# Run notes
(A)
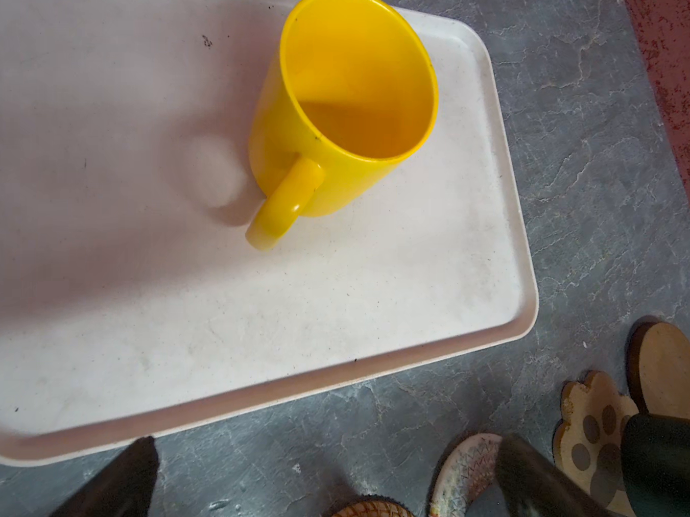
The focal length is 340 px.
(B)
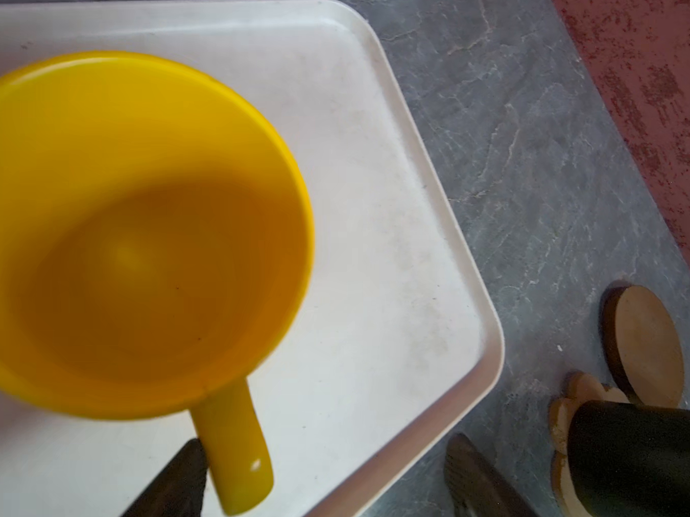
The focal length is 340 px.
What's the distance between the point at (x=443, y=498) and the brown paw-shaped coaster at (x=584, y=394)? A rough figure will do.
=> 15 cm.
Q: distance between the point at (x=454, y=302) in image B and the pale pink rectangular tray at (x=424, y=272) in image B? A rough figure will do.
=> 3 cm.
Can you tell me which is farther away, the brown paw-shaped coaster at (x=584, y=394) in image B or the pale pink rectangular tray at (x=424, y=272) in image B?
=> The brown paw-shaped coaster.
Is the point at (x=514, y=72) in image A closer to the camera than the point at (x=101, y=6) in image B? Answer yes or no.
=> No.
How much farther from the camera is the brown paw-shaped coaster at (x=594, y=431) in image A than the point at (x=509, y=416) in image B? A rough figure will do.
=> 7 cm.
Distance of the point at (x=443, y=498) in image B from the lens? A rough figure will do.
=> 21 cm.
